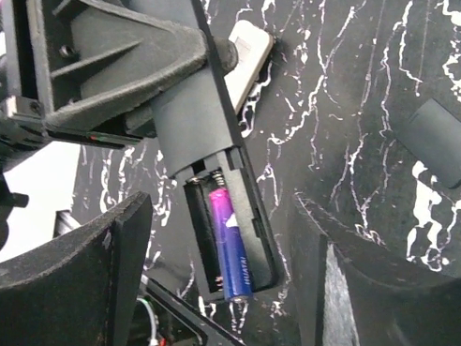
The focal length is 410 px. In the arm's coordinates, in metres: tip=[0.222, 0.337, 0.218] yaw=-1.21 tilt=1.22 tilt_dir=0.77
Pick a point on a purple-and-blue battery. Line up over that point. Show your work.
Purple-and-blue battery: pixel (232, 258)
Where the gripper would land: (237, 203)
Gap right in the picture ≈ 0.002 m
Gap up in the picture ≈ -0.020 m
Picture right, in the arm's axes = (cos(yaw), sin(yaw)) = (cos(-1.21), sin(-1.21)) = (0.353, -0.936)
Picture up, in the arm's axes = (-sin(yaw), cos(yaw)) = (0.936, 0.353)
Move = gap right * picture right + gap up * picture up = 0.002 * (0.353, -0.936) + (-0.020) * (0.936, 0.353) = (-0.018, -0.009) m
New position = tip + move = (0.222, 0.337) + (-0.018, -0.009) = (0.204, 0.328) m
Length of the move = sqrt((-0.018)^2 + (-0.009)^2) = 0.02012 m
Lined up before moving (within 0.02 m)? 0.02012 >= 0.02, so no
